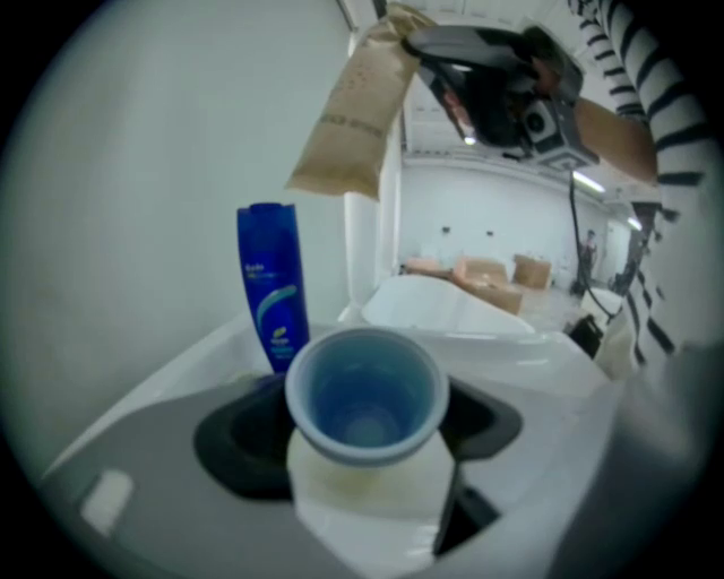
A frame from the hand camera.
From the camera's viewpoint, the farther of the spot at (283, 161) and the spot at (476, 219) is the spot at (476, 219).
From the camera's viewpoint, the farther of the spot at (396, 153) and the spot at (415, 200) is the spot at (415, 200).
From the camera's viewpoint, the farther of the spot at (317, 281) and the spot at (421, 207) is the spot at (421, 207).
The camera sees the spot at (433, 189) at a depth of 3.28 meters.
